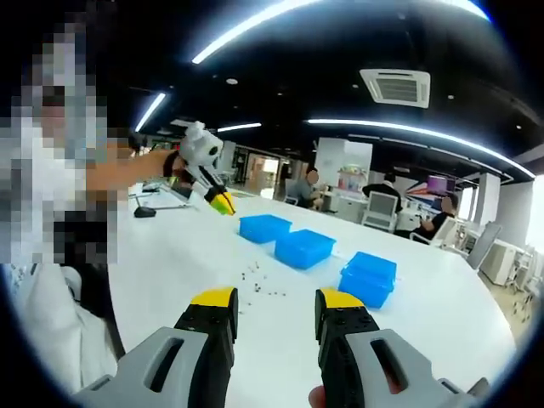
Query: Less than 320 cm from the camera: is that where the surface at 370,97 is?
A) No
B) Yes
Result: B
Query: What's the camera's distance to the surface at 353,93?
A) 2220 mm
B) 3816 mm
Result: A
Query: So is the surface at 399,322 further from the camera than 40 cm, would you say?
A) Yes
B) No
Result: B
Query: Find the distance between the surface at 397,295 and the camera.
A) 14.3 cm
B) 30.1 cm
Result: B
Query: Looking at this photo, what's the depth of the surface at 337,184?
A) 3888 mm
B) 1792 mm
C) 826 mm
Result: A
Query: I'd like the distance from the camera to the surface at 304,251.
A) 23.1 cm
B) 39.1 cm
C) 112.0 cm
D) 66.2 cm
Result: B
